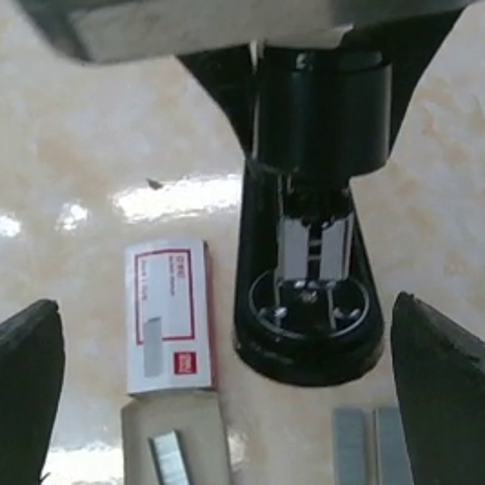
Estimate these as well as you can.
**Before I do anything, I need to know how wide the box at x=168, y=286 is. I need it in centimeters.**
3.6

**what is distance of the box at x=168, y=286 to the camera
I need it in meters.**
0.322

